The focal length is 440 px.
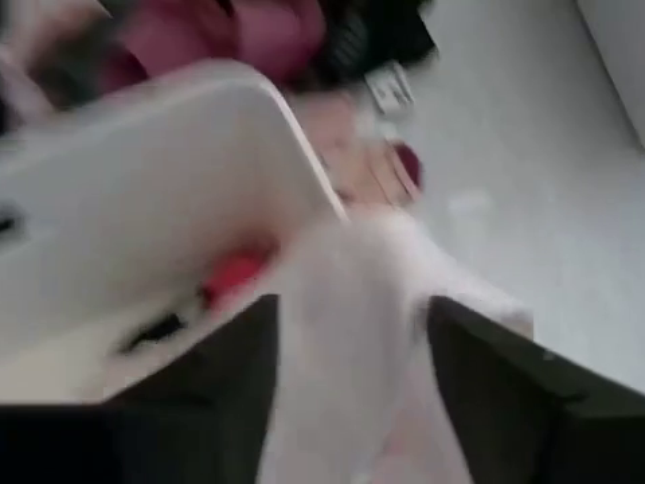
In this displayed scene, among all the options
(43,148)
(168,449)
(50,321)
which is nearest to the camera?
(168,449)

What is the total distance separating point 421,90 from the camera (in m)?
0.416

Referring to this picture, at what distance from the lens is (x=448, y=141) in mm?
405

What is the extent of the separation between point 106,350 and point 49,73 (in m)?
0.223

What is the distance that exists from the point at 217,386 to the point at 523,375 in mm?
47

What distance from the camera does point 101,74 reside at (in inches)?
11.83

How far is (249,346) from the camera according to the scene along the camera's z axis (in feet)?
0.249

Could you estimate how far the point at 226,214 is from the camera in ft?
0.923

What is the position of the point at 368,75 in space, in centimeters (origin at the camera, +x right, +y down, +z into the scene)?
(4.3, -15.5, 40.5)

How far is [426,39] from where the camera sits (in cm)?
40.6

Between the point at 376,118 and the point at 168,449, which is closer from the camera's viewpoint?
the point at 168,449

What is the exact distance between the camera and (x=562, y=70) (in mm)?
426

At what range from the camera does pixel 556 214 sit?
395mm

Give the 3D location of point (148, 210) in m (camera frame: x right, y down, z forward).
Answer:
(-0.095, -0.017, 0.237)

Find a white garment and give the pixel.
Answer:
(352, 338)

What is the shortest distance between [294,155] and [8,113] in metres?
0.351

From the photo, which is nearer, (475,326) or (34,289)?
(475,326)

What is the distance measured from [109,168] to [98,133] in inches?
0.97
